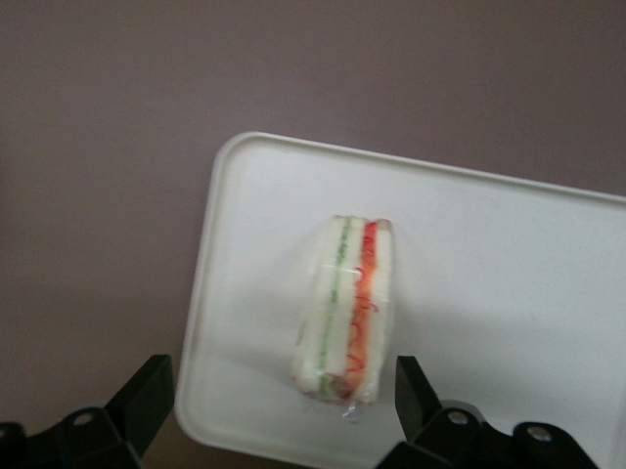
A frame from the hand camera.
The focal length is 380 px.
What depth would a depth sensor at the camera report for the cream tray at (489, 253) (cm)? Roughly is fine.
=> approximately 31 cm
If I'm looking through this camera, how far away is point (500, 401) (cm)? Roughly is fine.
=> approximately 31 cm
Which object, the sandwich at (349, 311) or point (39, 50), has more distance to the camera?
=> point (39, 50)
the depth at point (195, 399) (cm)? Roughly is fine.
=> approximately 33 cm
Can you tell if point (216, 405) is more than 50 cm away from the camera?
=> no
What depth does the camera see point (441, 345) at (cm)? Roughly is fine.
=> approximately 31 cm
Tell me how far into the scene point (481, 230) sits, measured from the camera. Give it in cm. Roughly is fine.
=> approximately 31 cm
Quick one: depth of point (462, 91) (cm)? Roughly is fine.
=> approximately 31 cm
